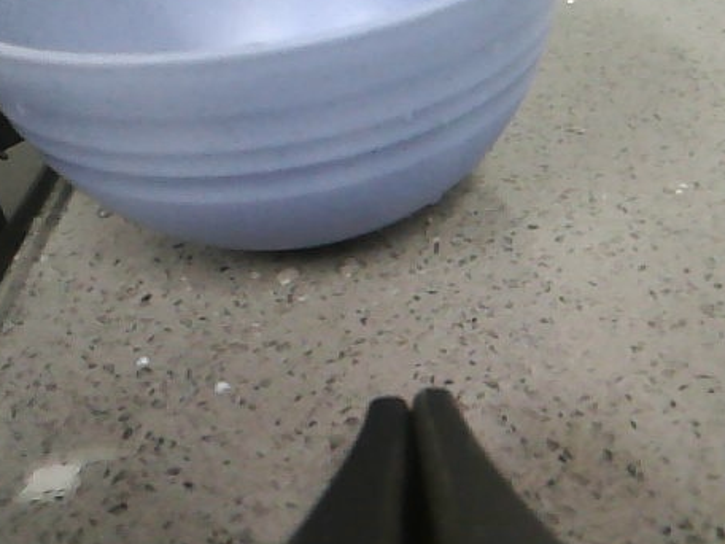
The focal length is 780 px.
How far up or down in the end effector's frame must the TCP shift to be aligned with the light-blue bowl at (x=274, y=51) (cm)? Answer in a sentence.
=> The TCP, moving up or down in the gripper's frame to center on the light-blue bowl at (x=274, y=51), needs to go 5.4 cm up.
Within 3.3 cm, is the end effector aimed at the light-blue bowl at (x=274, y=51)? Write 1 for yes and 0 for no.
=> 0
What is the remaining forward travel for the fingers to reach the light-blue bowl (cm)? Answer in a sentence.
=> Only counting the approach direction, the light-blue bowl is forward of the fingertip plane by 3.7 cm.
